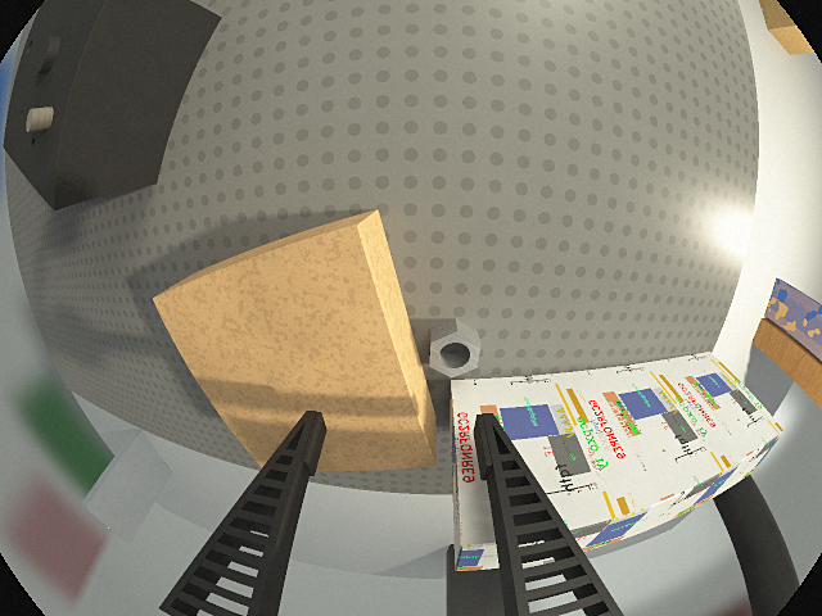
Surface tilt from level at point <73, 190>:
90 deg
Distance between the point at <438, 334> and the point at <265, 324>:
8.4 cm
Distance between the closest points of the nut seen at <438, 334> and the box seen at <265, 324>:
0.6 cm
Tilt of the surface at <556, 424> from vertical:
0 deg
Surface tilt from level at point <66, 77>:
0 deg
